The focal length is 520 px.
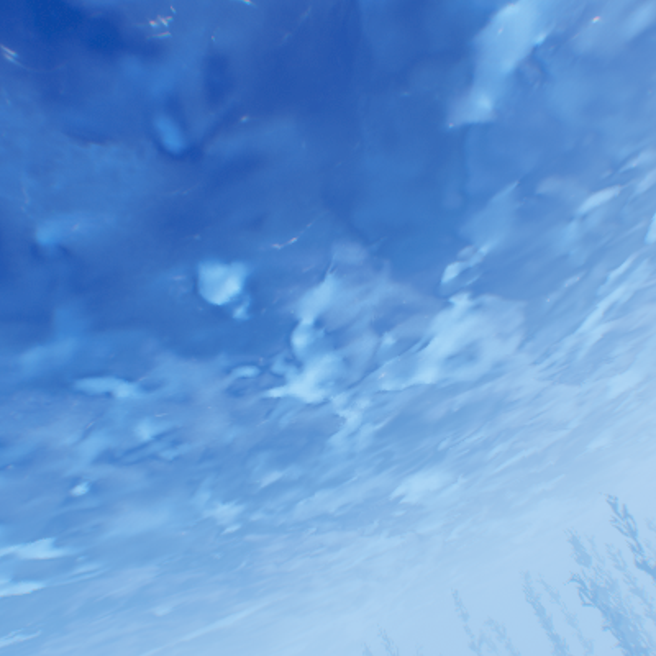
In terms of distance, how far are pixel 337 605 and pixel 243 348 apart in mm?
35858

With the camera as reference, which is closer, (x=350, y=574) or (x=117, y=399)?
(x=117, y=399)

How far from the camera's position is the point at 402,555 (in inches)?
1413

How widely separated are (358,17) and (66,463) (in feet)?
38.4

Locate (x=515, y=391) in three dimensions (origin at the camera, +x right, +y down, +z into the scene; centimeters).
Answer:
(782, 268, 2116)

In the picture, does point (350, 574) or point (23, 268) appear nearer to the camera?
point (23, 268)

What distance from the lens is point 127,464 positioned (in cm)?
1434

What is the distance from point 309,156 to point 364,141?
1.06 meters

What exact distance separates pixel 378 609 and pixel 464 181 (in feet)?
165

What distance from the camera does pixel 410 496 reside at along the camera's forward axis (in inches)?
1033

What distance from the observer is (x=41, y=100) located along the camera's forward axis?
7.57 metres

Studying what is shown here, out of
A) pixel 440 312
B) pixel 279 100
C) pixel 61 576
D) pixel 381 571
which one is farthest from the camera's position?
pixel 381 571

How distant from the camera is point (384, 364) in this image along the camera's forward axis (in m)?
15.7

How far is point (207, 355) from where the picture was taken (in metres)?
12.4

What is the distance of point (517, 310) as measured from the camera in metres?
16.3

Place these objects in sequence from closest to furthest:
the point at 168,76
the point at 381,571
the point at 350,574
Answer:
the point at 168,76 → the point at 350,574 → the point at 381,571

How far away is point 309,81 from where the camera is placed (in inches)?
343

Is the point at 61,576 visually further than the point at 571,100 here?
Yes

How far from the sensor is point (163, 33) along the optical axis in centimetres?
754

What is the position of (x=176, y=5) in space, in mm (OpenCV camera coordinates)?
(-1883, -3997, 7383)

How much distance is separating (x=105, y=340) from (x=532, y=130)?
966cm

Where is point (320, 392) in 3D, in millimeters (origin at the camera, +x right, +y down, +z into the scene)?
(-187, 1985, 15430)

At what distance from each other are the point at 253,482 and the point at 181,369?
7.31m
